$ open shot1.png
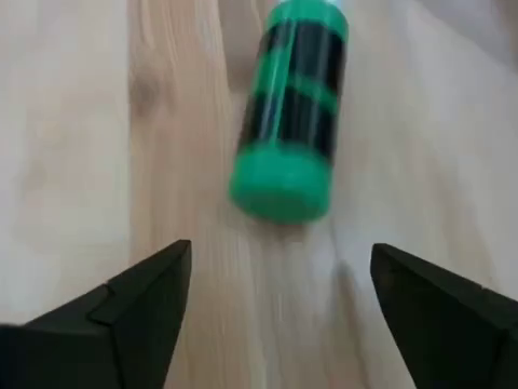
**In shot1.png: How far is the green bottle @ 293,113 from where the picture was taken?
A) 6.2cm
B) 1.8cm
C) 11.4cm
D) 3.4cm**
C

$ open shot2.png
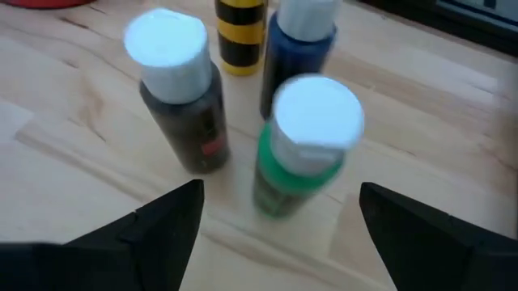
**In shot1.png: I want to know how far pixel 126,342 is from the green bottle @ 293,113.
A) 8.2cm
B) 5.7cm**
A

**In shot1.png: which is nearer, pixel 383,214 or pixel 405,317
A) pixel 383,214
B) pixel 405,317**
B

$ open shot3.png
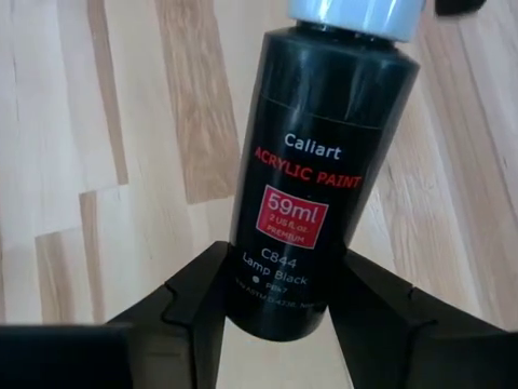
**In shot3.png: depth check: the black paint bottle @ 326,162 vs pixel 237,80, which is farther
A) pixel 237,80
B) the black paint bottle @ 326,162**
A

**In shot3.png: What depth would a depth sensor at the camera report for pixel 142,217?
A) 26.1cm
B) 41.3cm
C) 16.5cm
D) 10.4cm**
A

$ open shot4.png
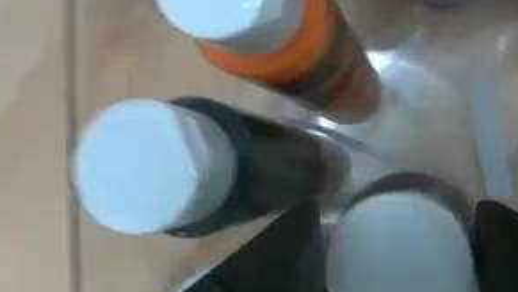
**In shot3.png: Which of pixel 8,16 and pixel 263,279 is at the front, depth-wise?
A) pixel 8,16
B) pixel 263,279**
B

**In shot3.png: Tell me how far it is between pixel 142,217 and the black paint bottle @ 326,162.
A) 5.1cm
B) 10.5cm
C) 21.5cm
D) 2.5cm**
C

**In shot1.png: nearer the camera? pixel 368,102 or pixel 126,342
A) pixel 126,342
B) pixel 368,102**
A

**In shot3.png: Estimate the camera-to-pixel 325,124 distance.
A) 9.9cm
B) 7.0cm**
B

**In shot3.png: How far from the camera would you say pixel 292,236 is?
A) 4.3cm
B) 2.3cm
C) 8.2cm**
C

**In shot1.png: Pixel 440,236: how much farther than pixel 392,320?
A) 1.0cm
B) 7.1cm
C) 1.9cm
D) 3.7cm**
D

